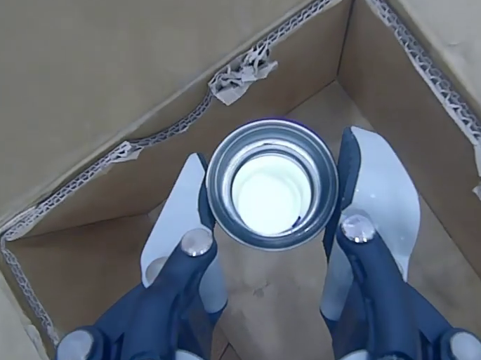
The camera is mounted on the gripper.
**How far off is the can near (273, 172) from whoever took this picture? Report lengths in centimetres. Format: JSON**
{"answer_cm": 10.0}

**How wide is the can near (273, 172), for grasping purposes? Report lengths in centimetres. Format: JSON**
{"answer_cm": 4.0}

